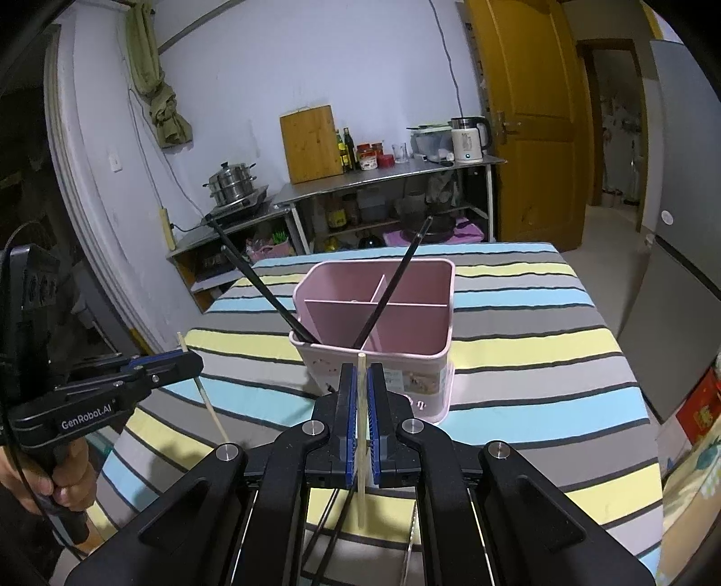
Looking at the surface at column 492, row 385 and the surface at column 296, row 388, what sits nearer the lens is the surface at column 492, row 385.
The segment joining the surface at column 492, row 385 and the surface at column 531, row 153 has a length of 1.586 m.
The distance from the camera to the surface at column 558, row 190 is 1.348 m.
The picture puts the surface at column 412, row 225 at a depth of 1.448 m.
